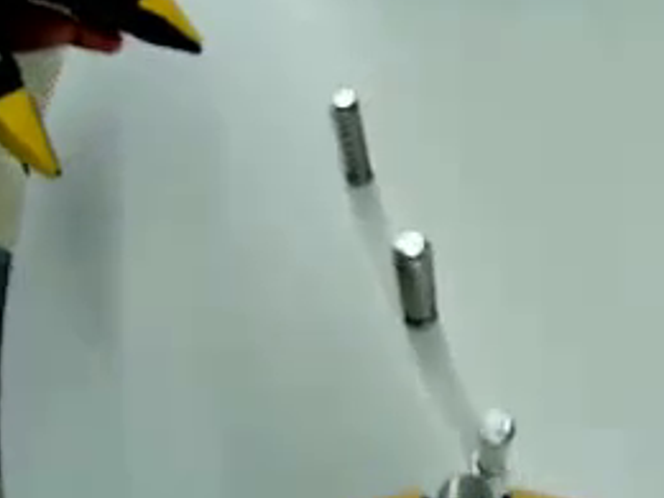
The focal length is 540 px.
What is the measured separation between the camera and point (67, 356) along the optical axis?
0.280 metres

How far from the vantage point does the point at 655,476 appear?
0.178 metres

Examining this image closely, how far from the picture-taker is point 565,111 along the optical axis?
1.008 ft

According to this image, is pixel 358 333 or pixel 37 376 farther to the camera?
pixel 37 376

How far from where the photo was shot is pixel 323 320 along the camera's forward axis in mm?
258

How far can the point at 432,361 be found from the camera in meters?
0.233

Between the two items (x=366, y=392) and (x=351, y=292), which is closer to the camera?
(x=366, y=392)

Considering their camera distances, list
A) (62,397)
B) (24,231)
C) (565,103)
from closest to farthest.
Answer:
(62,397)
(565,103)
(24,231)

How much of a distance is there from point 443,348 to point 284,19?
1.080ft

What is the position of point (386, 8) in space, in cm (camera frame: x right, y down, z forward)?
(3.8, -20.0, 41.5)

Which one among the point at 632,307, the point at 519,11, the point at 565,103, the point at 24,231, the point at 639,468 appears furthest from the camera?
the point at 519,11

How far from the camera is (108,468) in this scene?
0.236m

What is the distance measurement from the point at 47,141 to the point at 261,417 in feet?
0.524

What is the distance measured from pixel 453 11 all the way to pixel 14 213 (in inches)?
69.40

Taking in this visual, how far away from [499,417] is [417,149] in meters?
0.191

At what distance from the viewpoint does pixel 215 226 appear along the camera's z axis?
0.309 m

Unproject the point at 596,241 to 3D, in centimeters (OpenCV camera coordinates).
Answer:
(13.3, -0.4, 24.9)

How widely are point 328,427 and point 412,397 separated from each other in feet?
0.130

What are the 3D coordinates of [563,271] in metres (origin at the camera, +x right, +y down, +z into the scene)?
(0.112, 0.012, 0.243)

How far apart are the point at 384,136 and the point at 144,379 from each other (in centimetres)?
19.7

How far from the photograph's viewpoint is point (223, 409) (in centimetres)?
24.2

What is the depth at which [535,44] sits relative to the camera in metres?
0.353

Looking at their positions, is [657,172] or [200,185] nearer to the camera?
[657,172]
